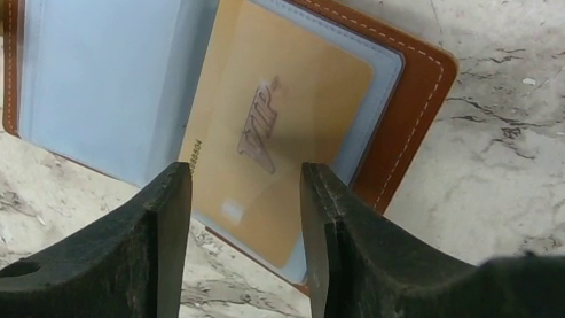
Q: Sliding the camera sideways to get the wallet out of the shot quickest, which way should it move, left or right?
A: right
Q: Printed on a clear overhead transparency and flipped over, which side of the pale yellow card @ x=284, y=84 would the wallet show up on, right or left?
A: right
